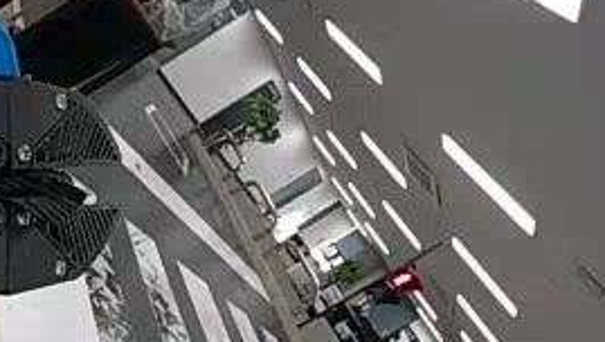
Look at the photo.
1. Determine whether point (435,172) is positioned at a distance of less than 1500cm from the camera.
yes
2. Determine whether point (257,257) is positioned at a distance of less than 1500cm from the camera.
yes
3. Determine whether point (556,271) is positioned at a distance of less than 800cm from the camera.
yes
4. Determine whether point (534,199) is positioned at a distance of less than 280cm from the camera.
no
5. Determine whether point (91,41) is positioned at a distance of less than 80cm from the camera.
no
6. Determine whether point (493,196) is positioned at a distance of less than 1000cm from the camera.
yes
